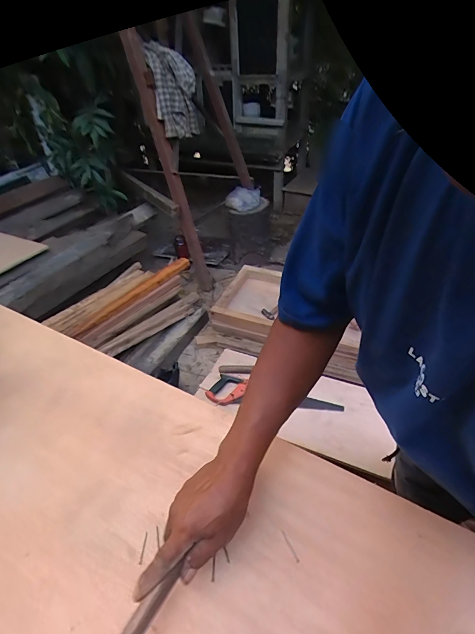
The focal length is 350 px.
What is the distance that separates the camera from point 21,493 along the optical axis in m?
0.52

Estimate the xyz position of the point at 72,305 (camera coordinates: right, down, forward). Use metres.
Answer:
(-0.738, -0.053, 1.541)

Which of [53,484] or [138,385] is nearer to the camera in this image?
[53,484]

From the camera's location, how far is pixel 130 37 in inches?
54.29

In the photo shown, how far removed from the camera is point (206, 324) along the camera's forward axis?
1846 millimetres

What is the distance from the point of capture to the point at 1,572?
1.467 ft

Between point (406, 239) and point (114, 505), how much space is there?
51.4 cm

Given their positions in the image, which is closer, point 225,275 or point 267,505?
point 267,505

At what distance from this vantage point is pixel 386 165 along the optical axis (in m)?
0.25

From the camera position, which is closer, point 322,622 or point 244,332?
point 322,622

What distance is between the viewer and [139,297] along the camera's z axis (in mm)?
1654

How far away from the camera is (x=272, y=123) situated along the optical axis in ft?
7.61

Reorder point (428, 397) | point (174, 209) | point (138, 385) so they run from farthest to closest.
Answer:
1. point (174, 209)
2. point (138, 385)
3. point (428, 397)

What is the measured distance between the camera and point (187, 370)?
66.73 inches

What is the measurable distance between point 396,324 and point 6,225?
2096mm

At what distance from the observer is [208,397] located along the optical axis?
1.29m

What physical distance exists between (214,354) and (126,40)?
136.1 centimetres

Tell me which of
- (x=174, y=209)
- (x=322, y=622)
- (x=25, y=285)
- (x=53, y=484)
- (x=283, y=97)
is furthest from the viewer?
(x=283, y=97)

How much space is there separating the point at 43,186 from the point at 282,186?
1544 millimetres

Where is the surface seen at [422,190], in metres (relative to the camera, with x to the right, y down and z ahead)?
(0.120, -0.082, 0.224)

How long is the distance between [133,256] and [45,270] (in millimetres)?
495

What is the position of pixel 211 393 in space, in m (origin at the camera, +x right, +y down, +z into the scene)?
(-0.096, 0.285, 1.292)

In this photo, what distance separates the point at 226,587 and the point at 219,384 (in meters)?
0.90
